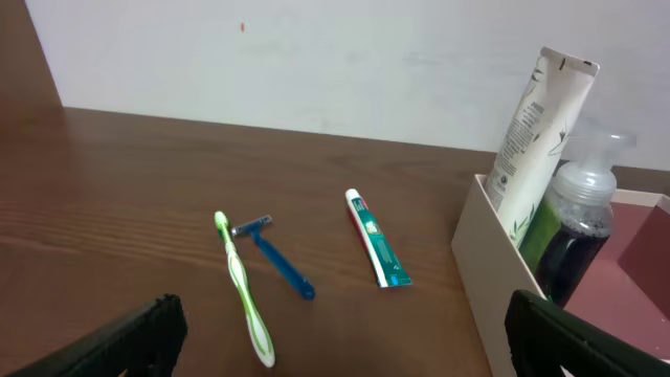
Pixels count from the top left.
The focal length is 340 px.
Operator: What's the distance to the toothbrush at (259, 335) from the camera position in inches?
Robot: 10 inches from the camera.
Operator: What's the distance to the toothpaste at (389, 271) from the camera position in inches?
Robot: 13 inches from the camera.
Operator: What's the distance to the blue razor at (252, 228) from the camera position in inches?
Robot: 15 inches from the camera.
Operator: The toothpaste at (389, 271) is on the left or the right of the end effector?
Robot: My answer: right.
Operator: what correction lines the end effector up with the toothbrush at (259, 335)? horizontal and vertical
(Unit: inches)
Robot: Go 2 inches to the left and 5 inches down.
Operator: left/right distance from the fingertips to the blue razor at (252, 228)
(Unit: inches)
Robot: From here, 4 inches to the left.
